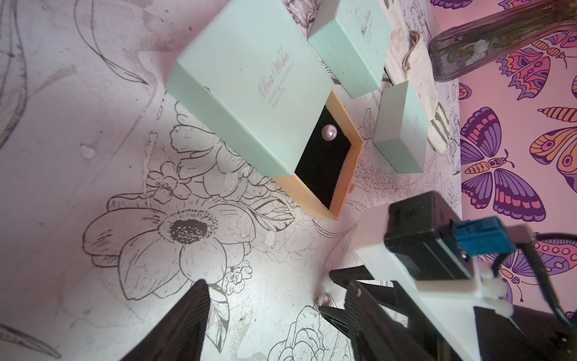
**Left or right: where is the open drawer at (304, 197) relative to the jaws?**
right

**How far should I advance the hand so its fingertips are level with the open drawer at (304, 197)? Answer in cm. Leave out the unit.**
8.1

